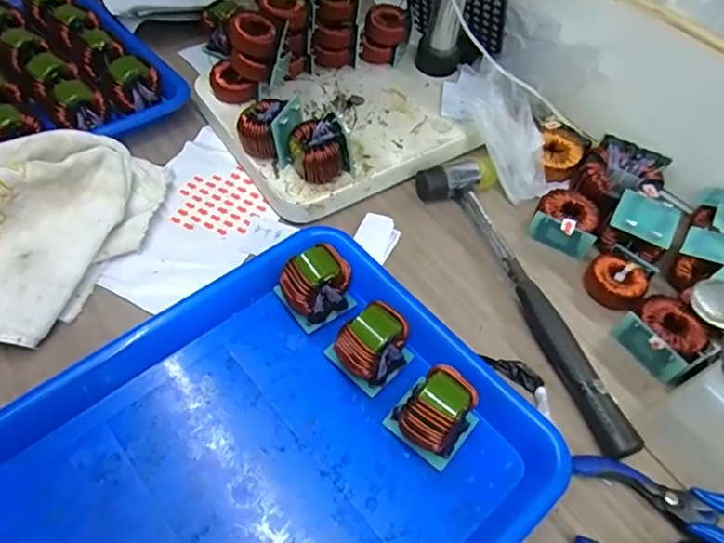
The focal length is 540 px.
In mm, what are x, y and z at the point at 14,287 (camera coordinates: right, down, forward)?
(-237, 11, 356)

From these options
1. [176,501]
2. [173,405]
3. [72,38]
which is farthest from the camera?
[72,38]

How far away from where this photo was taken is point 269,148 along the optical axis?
0.440 m

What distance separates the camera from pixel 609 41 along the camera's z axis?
0.482m

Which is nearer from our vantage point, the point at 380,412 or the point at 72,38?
the point at 380,412

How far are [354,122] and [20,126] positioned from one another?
27.9 cm

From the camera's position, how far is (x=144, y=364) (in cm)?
35.7

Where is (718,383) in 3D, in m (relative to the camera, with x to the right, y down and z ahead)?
(0.199, 0.063, 0.308)

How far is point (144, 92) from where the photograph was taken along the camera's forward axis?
48.7 centimetres

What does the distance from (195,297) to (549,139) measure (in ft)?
1.151

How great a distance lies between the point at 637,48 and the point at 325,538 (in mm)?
460

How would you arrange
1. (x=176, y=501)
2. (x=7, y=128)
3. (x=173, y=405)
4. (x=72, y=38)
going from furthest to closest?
(x=72, y=38)
(x=7, y=128)
(x=173, y=405)
(x=176, y=501)

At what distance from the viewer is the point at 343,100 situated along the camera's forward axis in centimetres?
50.8

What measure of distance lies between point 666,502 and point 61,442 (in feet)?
1.216

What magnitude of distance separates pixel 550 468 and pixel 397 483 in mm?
92

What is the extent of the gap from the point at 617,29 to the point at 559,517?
40.0 centimetres

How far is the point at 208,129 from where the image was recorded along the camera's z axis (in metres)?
0.506

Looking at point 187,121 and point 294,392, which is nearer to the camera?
point 294,392

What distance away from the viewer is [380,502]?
325 millimetres

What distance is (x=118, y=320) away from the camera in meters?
0.399

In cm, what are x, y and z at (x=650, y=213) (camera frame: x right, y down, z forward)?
(22.8, -4.6, 43.4)

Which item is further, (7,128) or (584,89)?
(584,89)

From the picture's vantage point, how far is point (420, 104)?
518mm
